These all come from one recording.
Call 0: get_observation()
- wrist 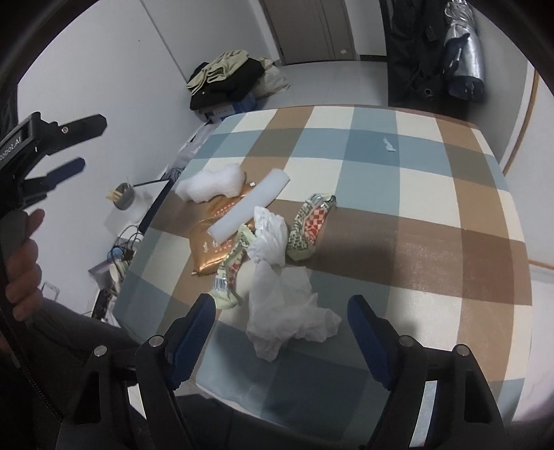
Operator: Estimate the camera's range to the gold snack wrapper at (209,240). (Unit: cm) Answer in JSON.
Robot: {"answer_cm": 19.8}
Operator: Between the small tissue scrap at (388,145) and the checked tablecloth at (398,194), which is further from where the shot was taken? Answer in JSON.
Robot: {"answer": "small tissue scrap"}
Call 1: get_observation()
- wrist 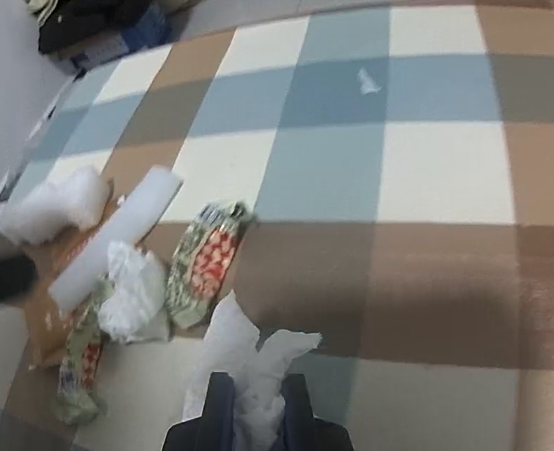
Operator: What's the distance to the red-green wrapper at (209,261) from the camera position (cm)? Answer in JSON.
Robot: {"answer_cm": 19.7}
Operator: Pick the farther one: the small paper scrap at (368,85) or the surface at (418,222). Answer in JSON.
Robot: {"answer": "small paper scrap at (368,85)"}
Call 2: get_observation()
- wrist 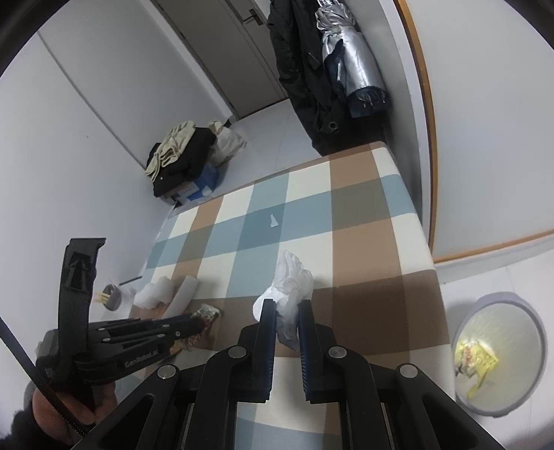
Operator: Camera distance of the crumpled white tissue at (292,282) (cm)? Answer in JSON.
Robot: {"answer_cm": 13.2}
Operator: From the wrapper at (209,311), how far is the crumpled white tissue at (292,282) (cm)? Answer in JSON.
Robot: {"answer_cm": 14.8}
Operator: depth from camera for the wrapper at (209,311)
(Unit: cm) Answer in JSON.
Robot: {"answer_cm": 23.7}
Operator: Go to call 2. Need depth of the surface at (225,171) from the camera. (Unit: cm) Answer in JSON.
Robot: {"answer_cm": 158.2}
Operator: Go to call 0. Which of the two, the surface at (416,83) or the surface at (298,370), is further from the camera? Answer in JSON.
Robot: {"answer": "surface at (416,83)"}
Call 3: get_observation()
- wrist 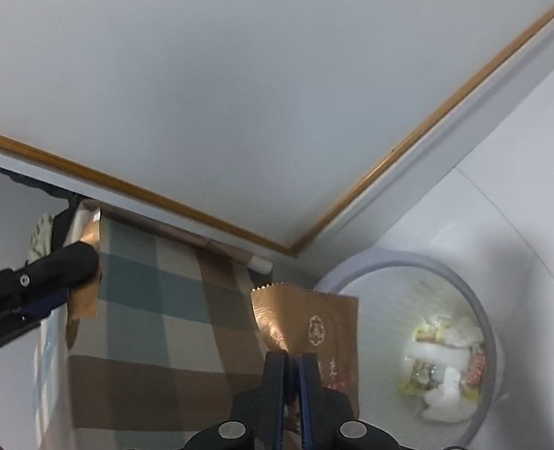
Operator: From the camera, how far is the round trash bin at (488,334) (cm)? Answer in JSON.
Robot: {"answer_cm": 19.5}
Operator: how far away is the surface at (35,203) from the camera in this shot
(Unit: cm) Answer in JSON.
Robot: {"answer_cm": 177.3}
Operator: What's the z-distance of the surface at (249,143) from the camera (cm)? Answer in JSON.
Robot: {"answer_cm": 34.2}
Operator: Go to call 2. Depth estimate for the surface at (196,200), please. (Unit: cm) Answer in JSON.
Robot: {"answer_cm": 123.3}
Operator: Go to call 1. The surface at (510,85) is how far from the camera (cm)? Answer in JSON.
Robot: {"answer_cm": 21.1}
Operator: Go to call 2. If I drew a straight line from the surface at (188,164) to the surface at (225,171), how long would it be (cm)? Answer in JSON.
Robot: {"answer_cm": 42.7}
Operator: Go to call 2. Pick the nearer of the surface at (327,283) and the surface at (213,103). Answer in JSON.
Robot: {"answer": "surface at (327,283)"}
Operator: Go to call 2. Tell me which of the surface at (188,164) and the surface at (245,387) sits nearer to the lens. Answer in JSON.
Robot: {"answer": "surface at (245,387)"}
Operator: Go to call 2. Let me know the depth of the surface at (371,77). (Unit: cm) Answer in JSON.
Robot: {"answer_cm": 26.9}
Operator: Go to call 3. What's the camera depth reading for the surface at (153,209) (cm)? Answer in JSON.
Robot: {"answer_cm": 35.1}
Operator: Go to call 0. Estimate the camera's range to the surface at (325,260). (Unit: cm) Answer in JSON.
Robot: {"answer_cm": 16.6}
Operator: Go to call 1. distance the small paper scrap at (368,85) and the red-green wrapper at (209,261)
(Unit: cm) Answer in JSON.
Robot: {"answer_cm": 13.9}
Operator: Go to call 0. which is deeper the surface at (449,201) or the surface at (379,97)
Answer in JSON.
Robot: {"answer": "surface at (379,97)"}
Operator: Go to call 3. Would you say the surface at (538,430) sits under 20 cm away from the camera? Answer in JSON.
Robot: {"answer": false}
